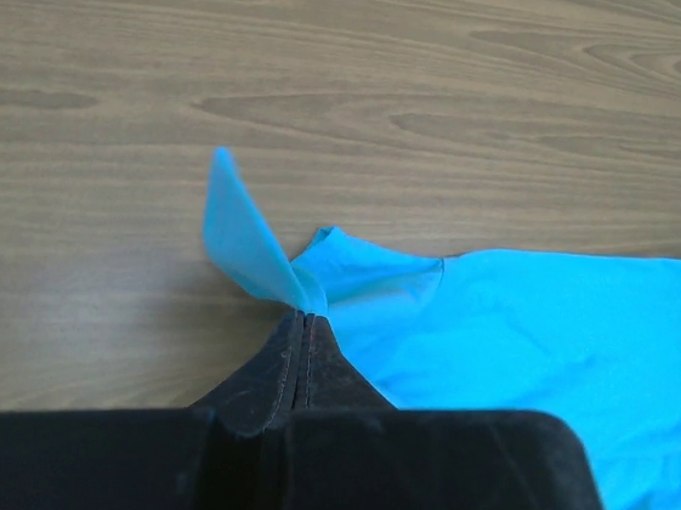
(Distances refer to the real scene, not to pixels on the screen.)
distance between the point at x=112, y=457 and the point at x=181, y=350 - 23.5 cm
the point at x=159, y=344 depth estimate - 24.8 cm
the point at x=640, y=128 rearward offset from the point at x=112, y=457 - 34.5 cm
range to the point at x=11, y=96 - 24.1 cm
